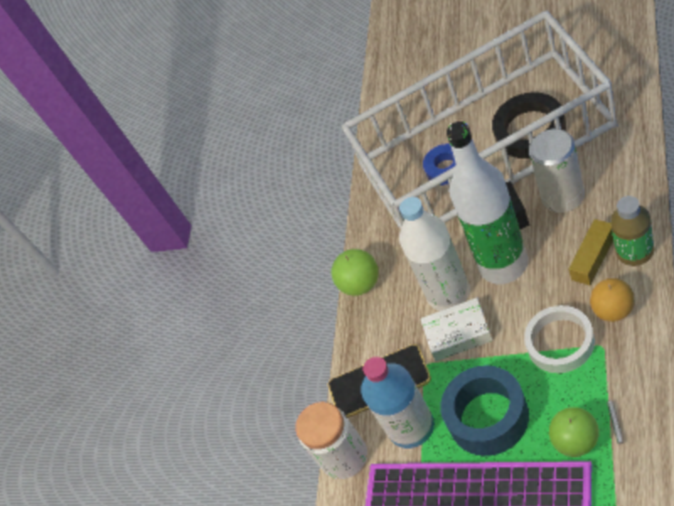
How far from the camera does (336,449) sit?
4.596 feet

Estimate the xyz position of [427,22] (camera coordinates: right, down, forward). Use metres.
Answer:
(0.161, -0.406, 1.932)

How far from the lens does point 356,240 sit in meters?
1.71

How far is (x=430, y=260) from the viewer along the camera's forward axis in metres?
1.47

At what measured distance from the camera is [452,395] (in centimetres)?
143.7

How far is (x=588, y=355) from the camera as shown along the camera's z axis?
1.45 meters

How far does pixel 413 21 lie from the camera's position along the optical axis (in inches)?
76.57

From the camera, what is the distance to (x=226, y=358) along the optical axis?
275.9 cm

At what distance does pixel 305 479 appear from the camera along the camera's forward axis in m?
2.49

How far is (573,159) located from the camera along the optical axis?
5.013 feet

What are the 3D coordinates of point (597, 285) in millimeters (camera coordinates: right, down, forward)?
(358, 44, 1461)
